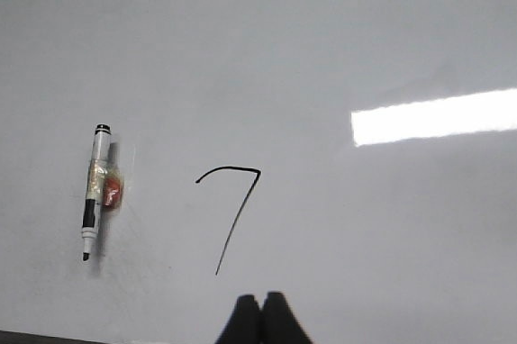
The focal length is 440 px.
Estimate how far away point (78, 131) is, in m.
0.497
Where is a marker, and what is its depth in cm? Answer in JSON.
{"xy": [97, 168], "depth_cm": 42.8}
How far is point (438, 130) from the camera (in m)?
0.336
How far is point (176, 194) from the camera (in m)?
0.414
